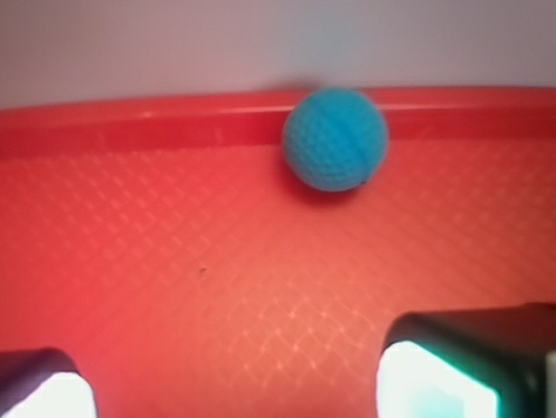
blue ball position in the image - (336, 139)
